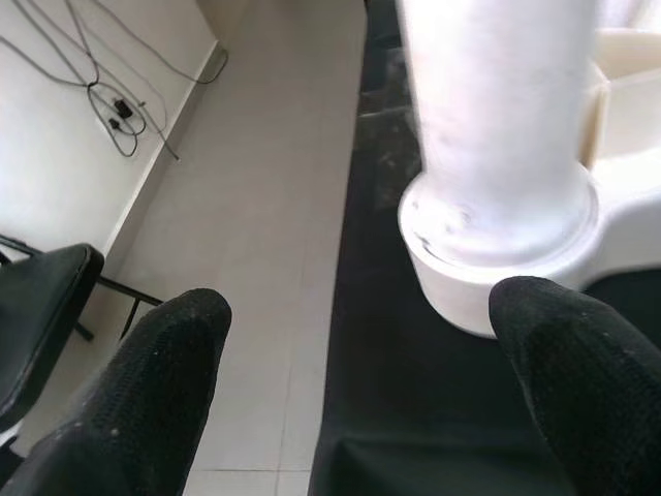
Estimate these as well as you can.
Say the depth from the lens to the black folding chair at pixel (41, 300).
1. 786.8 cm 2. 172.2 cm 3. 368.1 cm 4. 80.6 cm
4.
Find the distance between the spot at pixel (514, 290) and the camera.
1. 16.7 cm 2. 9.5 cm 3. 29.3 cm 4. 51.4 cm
2.
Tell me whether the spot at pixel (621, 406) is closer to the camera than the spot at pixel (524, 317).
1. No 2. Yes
2.
